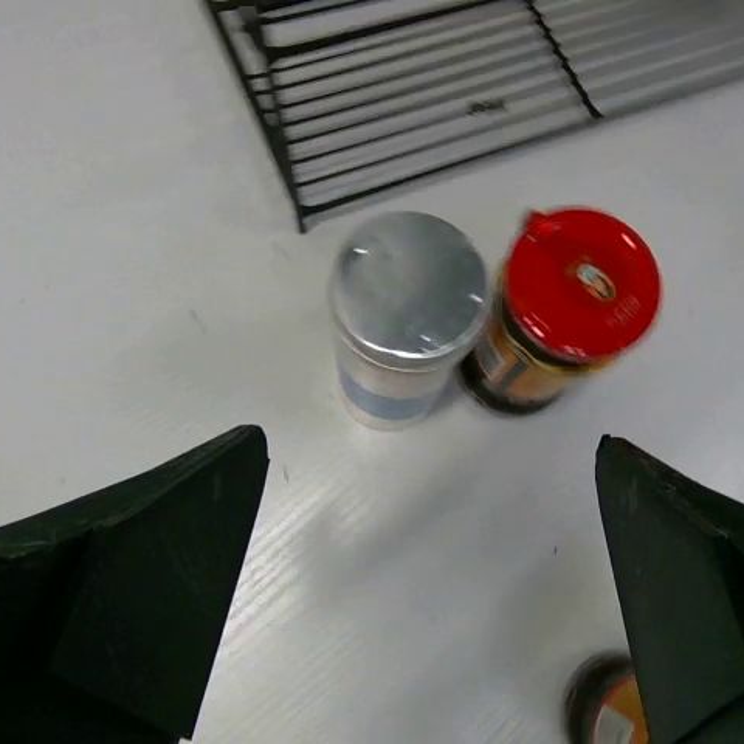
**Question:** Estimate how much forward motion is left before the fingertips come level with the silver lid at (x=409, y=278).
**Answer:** 8.2 centimetres.

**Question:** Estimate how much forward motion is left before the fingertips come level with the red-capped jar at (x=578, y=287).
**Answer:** 10.0 centimetres.

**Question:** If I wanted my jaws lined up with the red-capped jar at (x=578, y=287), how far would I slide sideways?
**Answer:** Right: 5.5 centimetres.

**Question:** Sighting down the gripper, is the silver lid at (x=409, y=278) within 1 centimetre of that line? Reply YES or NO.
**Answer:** NO.

